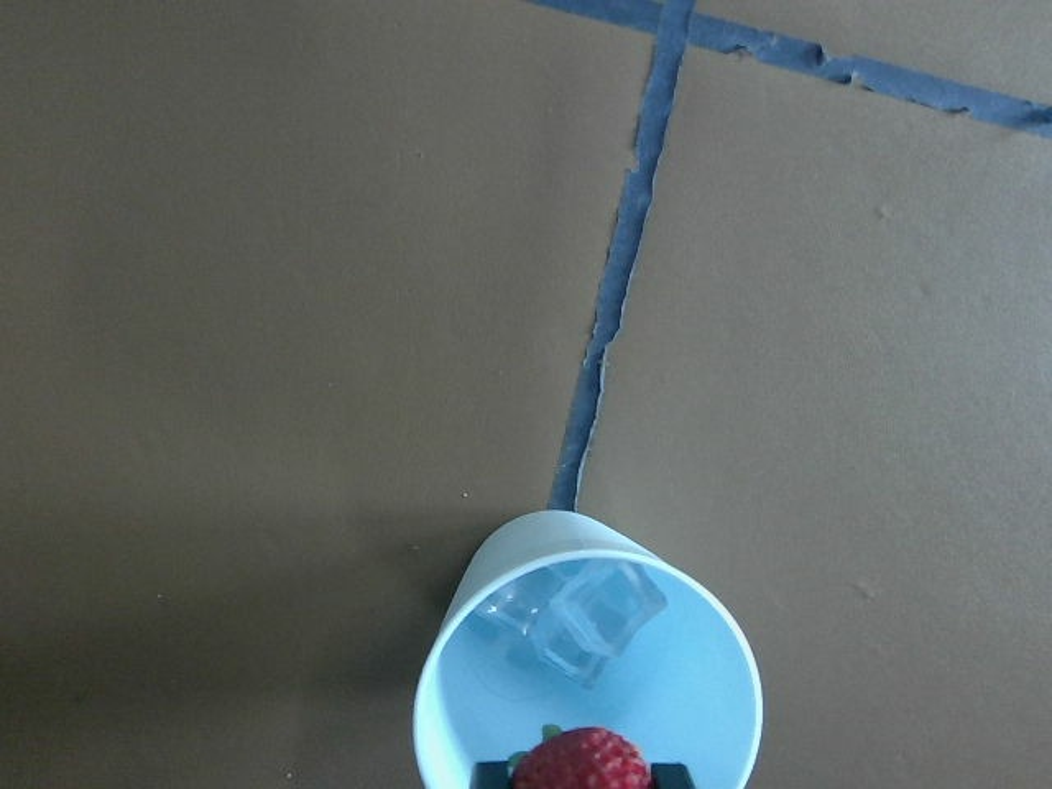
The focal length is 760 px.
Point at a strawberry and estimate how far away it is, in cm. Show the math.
Pixel: (594, 756)
Endpoints: (523, 757), (641, 757)
Apparent size = 641 - 523 = 118 px
Actual size ≈ 2.3 cm
Distance = focal length × actual size / apparent size = 760 × 2.3 / 118 = 14.8 cm
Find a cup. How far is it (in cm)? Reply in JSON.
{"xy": [681, 689], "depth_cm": 20.2}
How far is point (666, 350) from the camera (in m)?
0.246
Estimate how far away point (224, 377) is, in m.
0.237
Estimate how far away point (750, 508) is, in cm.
25.2
